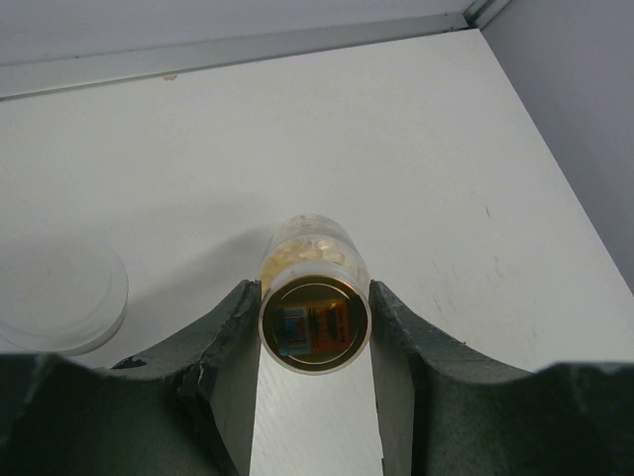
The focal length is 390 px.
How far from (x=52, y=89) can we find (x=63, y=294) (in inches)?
6.74

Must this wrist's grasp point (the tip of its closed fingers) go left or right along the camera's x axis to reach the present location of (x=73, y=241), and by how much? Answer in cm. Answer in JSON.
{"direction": "left", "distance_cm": 9.1}

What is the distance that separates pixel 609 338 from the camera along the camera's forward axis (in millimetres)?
413

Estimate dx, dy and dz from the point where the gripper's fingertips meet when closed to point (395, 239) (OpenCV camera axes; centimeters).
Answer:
(6.5, -2.0, 17.3)

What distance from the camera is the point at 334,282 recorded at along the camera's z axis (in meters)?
0.13

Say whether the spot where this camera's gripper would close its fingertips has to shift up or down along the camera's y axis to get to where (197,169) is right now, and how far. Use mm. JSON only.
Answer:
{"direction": "up", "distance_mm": 67}

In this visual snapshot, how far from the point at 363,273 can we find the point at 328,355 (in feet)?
0.13

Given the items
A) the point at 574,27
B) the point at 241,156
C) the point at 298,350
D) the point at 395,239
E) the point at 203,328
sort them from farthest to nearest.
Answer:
1. the point at 574,27
2. the point at 395,239
3. the point at 241,156
4. the point at 298,350
5. the point at 203,328

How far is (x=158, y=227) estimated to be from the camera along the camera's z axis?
241 millimetres

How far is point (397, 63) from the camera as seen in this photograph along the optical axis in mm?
389

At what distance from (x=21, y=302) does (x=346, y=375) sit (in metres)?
0.20

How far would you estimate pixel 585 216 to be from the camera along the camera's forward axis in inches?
18.21

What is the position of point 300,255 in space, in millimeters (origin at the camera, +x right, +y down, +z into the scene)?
(-7, 5, 152)

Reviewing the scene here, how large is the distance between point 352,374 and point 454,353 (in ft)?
0.67

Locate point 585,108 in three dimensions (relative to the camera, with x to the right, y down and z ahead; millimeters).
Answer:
(325, -161, 465)

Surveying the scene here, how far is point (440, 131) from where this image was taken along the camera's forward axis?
15.25 inches

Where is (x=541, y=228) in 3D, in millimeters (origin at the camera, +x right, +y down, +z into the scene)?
(242, -14, 416)

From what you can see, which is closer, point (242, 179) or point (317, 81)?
point (242, 179)

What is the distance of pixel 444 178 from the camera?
36.9cm

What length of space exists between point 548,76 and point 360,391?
45.8 cm

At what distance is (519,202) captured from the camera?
41.2 centimetres

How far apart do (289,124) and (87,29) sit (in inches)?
5.73

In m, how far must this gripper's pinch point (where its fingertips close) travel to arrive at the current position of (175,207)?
0.14

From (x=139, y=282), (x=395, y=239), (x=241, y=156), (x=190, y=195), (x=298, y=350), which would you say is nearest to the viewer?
(x=298, y=350)

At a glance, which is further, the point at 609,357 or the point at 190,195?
the point at 609,357

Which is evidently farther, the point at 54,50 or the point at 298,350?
the point at 54,50

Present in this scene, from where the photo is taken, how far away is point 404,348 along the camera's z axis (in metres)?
0.09
